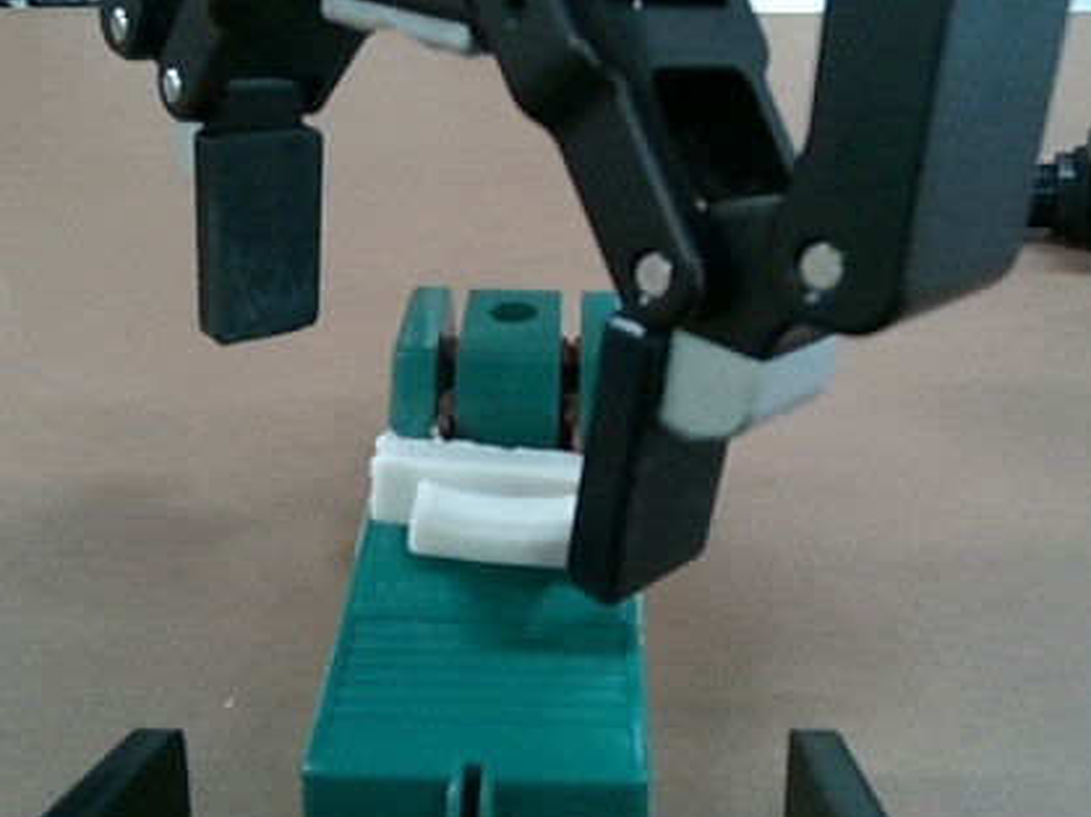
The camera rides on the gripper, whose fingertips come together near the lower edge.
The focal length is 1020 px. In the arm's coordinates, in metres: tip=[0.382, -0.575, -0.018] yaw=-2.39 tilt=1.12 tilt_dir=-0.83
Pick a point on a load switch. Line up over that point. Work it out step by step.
Load switch: pixel (484, 711)
Where the gripper would land: (487, 787)
Error right in the image: about 0.002 m
Error up in the image: about -0.018 m (measured in the arm's xy plane; from this camera angle, the point appears above the landing spot)
Image right, in the arm's axes = (cos(yaw), sin(yaw)) = (cos(-2.39), sin(-2.39)) = (-0.731, -0.683)
Image up, in the arm's axes = (-sin(yaw), cos(yaw)) = (0.683, -0.731)
Move = error right * image right + error up * image up = 0.002 * (-0.731, -0.683) + (-0.018) * (0.683, -0.731) = (-0.014, 0.012) m
New position = tip + move = (0.382, -0.575) + (-0.014, 0.012) = (0.368, -0.563) m
Length of the move = sqrt((-0.014)^2 + 0.012^2) = 0.018 m
Lined up already (within 0.02 m)? 0.018 < 0.02, so yes
